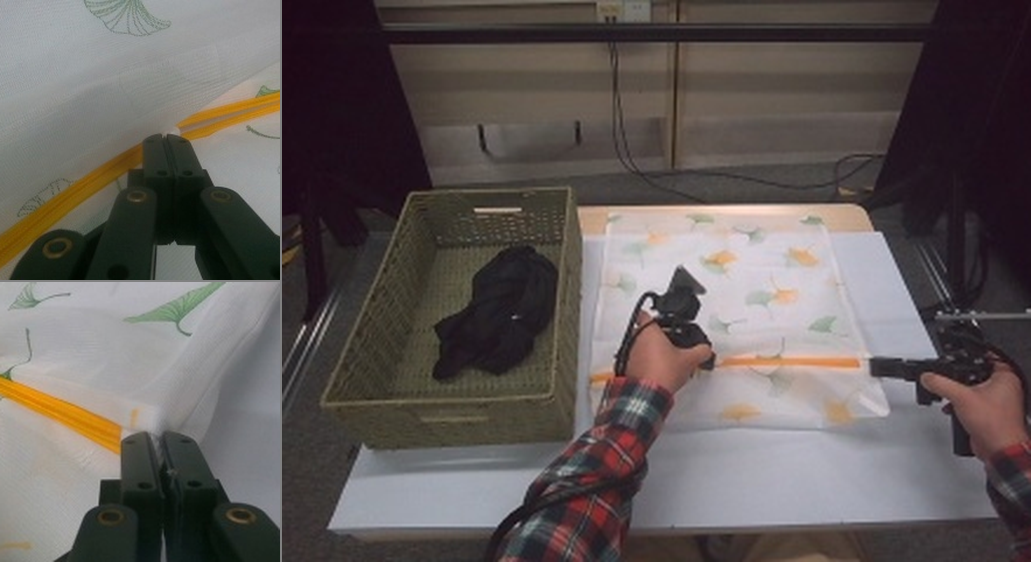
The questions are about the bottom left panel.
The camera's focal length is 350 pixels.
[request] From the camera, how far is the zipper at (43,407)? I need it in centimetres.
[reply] 19.2 cm
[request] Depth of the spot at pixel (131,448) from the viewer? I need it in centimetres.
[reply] 10.1 cm
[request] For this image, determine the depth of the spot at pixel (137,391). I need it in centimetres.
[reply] 17.3 cm
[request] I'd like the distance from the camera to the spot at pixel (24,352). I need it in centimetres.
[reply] 23.3 cm
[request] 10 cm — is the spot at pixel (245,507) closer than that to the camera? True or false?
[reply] true
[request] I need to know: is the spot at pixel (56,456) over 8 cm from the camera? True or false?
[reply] true
